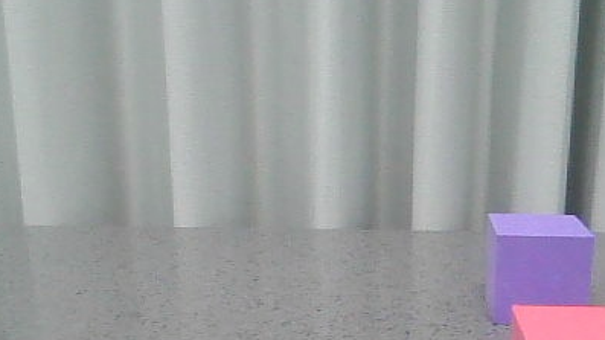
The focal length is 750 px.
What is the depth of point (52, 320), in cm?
48.2
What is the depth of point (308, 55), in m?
0.68
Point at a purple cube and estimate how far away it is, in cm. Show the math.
Position in the image: (538, 255)
Edge pixels: (488, 268), (590, 271)
Size in pixels = √((590 - 488)² + (271 - 268)²) = 102 px
True size ≈ 6.3 cm
Depth = focal length × true size / size in pixels = 750 × 6.3 / 102 = 46.3 cm
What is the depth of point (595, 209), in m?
0.72
